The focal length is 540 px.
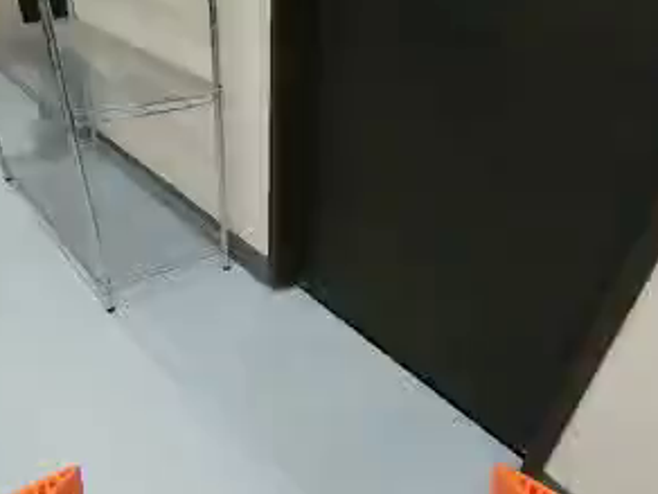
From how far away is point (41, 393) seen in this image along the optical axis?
1.18 meters

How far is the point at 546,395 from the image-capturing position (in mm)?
1051

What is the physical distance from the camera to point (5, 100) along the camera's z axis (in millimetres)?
3087

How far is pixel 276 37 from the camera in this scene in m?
1.32

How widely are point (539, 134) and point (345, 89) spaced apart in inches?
19.12

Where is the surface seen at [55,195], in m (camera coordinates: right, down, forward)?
(-1.074, -0.200, 2.087)

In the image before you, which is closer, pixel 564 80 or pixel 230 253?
pixel 564 80

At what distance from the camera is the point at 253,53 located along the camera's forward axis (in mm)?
1390

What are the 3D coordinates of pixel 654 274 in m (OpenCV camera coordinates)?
(0.448, 0.044, 0.799)

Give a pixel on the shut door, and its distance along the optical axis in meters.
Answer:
(503, 66), 1.000 meters

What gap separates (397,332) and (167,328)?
61.8cm

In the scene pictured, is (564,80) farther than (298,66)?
No

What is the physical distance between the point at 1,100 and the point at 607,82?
10.514 feet

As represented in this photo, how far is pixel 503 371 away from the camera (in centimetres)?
112.1

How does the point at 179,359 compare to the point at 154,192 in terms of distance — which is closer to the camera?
the point at 179,359

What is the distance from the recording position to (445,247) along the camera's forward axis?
117.5cm

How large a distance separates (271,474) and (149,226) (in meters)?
1.15

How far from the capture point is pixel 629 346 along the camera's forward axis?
2.774 ft
